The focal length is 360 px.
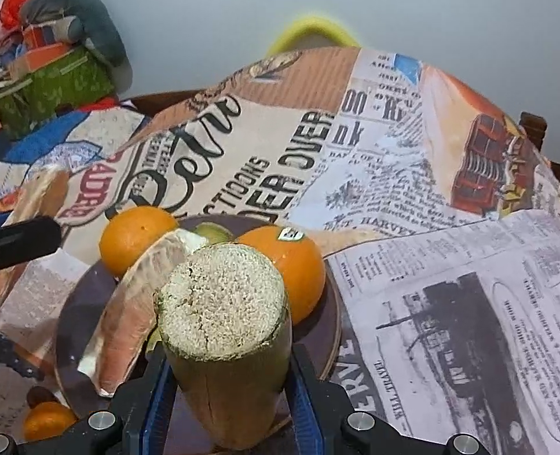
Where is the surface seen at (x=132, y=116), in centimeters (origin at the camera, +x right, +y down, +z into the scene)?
(-40.6, -32.7, 92.3)

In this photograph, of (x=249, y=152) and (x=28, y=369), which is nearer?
(x=28, y=369)

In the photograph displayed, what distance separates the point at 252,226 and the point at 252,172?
12.3cm

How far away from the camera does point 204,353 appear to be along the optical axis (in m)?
0.08

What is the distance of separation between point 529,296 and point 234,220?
0.25 metres

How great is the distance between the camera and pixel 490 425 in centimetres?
16.5

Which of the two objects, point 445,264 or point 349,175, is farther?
point 349,175

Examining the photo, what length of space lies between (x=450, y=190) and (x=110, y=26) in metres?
1.59

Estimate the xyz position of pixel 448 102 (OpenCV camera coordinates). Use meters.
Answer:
(0.258, -0.191, 0.478)

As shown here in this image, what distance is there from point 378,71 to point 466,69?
0.95 m

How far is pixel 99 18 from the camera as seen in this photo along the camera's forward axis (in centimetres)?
124.9

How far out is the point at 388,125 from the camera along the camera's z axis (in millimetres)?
445

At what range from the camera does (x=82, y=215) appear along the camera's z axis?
12.65 inches

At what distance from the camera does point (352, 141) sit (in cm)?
42.7

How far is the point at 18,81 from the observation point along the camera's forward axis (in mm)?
1148

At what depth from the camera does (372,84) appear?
0.50 metres

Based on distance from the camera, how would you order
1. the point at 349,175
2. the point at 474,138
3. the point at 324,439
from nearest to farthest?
the point at 324,439 < the point at 349,175 < the point at 474,138

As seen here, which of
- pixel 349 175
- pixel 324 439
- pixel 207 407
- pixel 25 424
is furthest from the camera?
pixel 349 175

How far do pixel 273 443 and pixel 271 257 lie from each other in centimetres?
10.2

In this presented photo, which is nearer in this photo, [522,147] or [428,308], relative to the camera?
[428,308]

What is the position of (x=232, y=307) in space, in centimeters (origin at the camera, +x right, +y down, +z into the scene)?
(-1.2, 2.0, 8.9)

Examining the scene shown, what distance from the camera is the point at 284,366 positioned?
100mm

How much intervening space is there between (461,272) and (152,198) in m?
0.29
